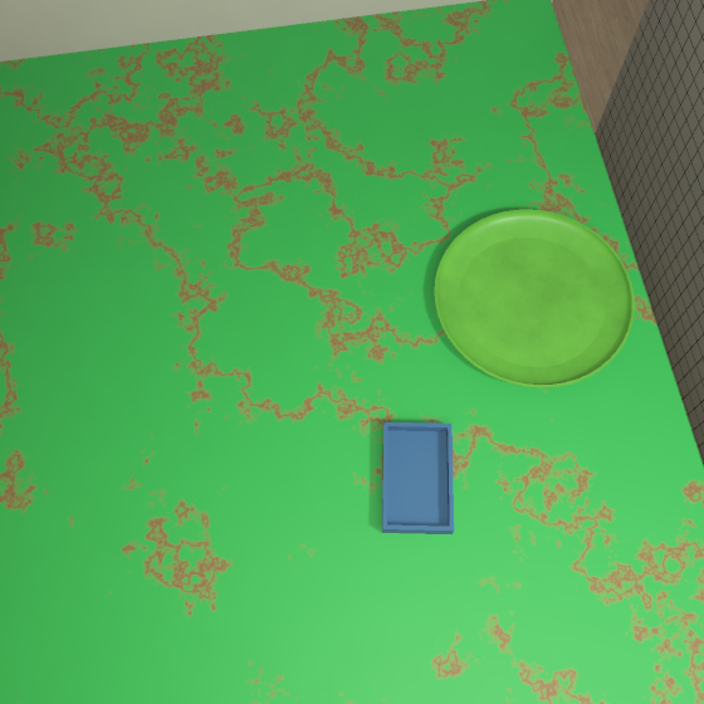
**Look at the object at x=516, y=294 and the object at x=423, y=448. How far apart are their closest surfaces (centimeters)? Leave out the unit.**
8

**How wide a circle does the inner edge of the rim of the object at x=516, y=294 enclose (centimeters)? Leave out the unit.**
24

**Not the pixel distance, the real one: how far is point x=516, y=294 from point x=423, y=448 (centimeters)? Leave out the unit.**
24

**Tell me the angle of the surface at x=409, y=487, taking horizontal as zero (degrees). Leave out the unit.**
0

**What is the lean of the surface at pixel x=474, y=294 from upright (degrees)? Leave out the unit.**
90

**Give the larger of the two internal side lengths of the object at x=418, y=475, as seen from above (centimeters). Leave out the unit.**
11

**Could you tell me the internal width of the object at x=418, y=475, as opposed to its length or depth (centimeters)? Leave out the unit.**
7

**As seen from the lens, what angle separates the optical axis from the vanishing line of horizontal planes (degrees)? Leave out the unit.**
67

